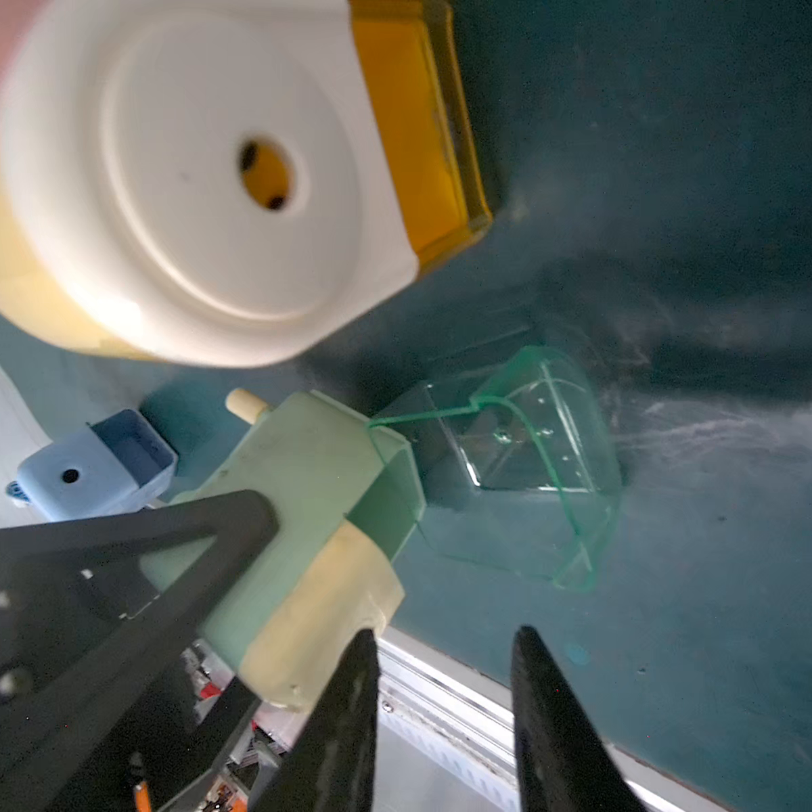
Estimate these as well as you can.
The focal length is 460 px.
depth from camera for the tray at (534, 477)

About 15.1 cm.

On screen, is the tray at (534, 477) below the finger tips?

No.

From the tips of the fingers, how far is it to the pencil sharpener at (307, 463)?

About 7.6 cm.

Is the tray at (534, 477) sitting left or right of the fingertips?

Right.

